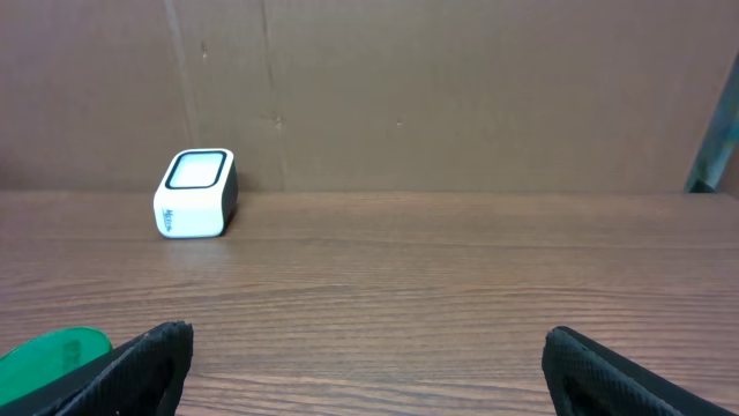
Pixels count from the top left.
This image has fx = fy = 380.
Determine if the green lid is positioned left of the end effector.
A. Yes
B. No

A

As viewed from the wrist camera, by how much is the green lid above or below the gripper's line?
A. up: 10.1 centimeters
B. down: 10.1 centimeters

B

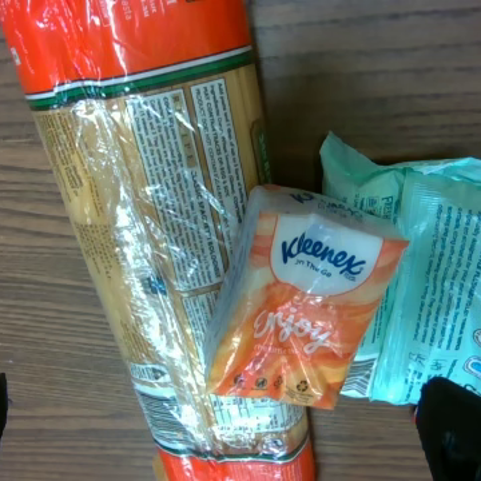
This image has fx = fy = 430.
Determine if the teal packet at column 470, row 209 is positioned left of the end effector.
A. No
B. Yes

A

As viewed from the wrist camera, by how much is the teal packet above or below the gripper's line?
A. up: 2.2 centimeters
B. down: 2.2 centimeters

A

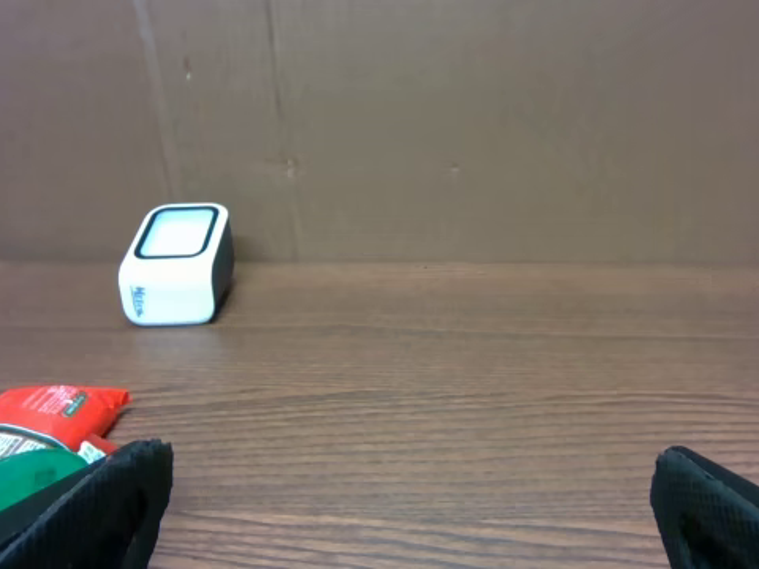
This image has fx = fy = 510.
Determine if the green lid is positioned left of the end effector.
A. No
B. Yes

B

As viewed from the wrist camera, by how much is the green lid above or below the gripper's line?
A. up: 10.1 centimeters
B. down: 10.1 centimeters

B

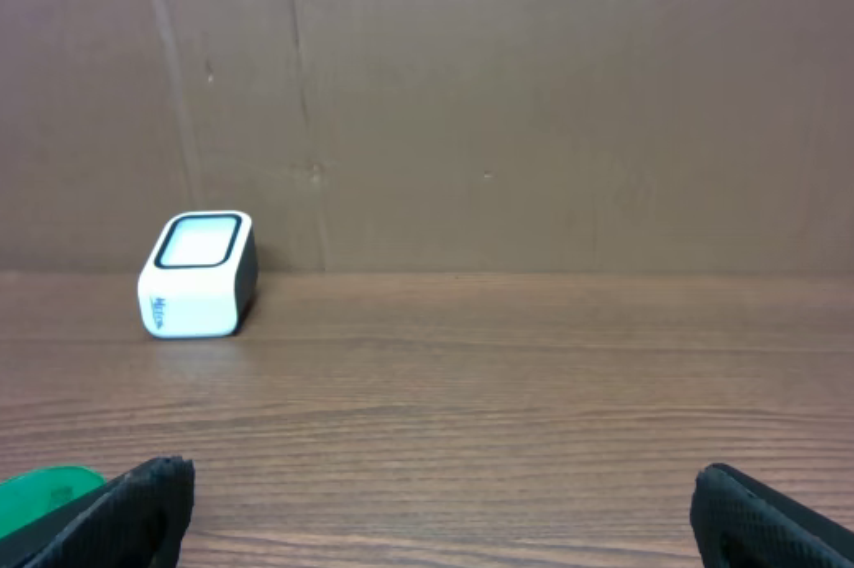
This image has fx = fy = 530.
Determine if the green lid is positioned left of the end effector.
A. Yes
B. No

A

As viewed from the wrist camera, by how much is the green lid above or below the gripper's line?
A. up: 10.1 centimeters
B. down: 10.1 centimeters

B

